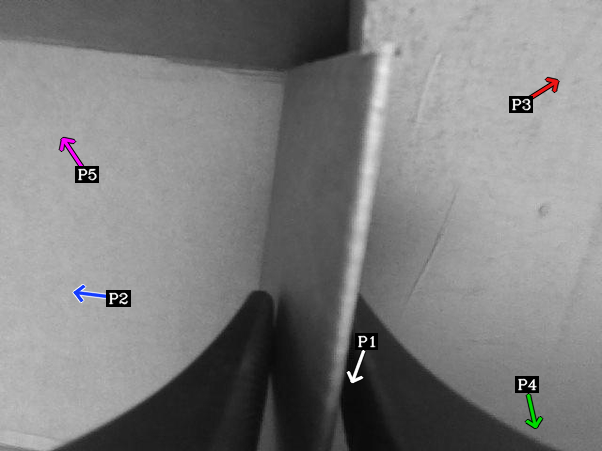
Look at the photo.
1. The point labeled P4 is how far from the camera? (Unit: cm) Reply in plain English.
From the lens, the point labeled P4 is about 18.4 cm away.
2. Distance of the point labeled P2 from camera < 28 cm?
yes
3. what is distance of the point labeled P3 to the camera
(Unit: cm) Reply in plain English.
The point labeled P3 appears at a camera distance of 16.1 cm.
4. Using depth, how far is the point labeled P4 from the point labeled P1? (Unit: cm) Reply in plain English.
The distance separating the point labeled P4 and the point labeled P1 is roughly 13.8 cm.
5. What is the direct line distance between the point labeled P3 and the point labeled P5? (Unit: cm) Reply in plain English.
The point labeled P5 lies at a distance from the point labeled P3 of about 17.9 cm.
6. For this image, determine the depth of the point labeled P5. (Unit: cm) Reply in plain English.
From the lens, the point labeled P5 is about 17.8 cm away.
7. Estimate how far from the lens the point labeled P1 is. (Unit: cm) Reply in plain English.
Looking through the camera, the point labeled P1 is about 8.7 cm away.
